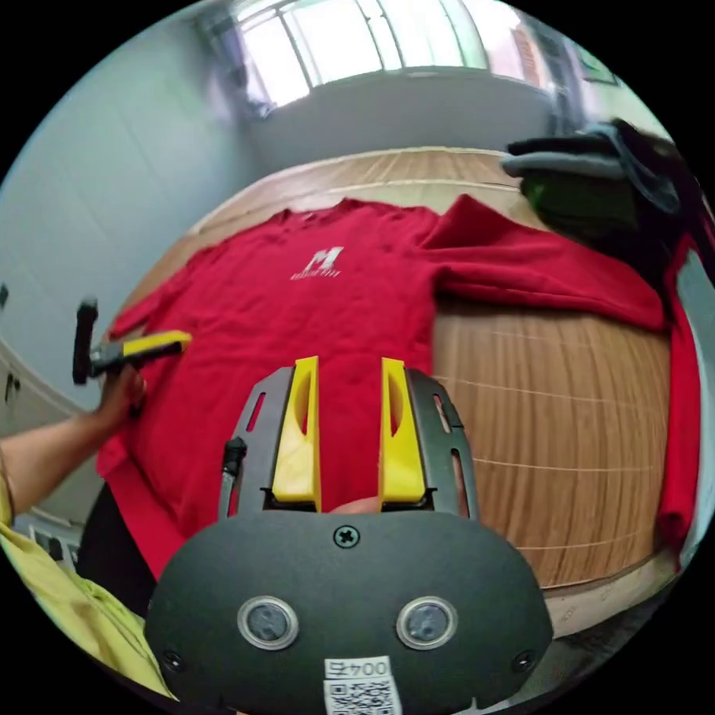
Operator: Depth of the spot at 476,369 from the viewer?
Robot: 18.4 cm
Operator: Camera distance of the spot at 378,329?
Robot: 22.1 cm
Operator: Which one is more in the foreground, the spot at 220,322 or the spot at 393,200?
Robot: The spot at 220,322
Operator: Give the depth of the spot at 427,344 relative to the camera.
Robot: 19.4 cm
Operator: How far does the spot at 518,454 lie from the point of view of this shot?
Robot: 13.4 cm
